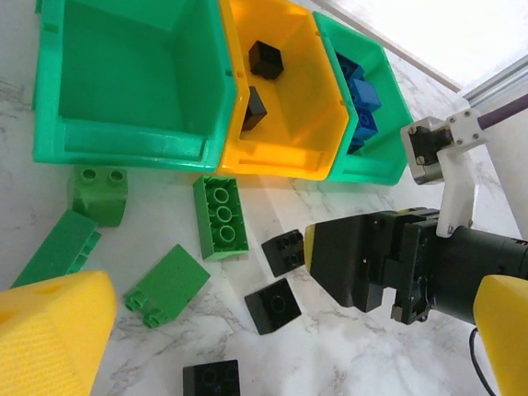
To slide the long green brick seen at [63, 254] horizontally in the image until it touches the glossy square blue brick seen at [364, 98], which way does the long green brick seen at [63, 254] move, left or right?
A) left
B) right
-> B
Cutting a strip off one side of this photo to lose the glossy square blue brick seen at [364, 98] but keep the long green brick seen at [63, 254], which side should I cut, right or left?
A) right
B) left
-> A
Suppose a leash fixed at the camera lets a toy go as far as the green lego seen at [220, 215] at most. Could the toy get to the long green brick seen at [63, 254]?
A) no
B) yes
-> B
